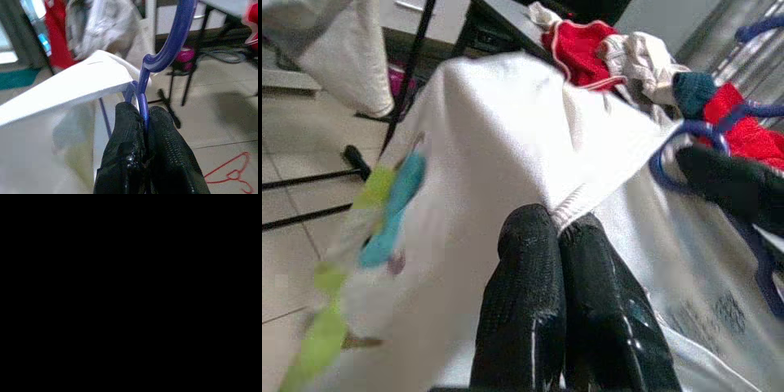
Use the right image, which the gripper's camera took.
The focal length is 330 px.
For point (348, 28) versus point (590, 355), closer to the camera is point (590, 355).
For point (697, 96) versus point (574, 250), closer to the camera is point (574, 250).
For point (375, 83) versus point (562, 193), closer to the camera is point (562, 193).
Point (705, 95) sits 66.4 centimetres from the camera.
Going straight from point (348, 28) to point (375, 83) covers 10.5 centimetres.
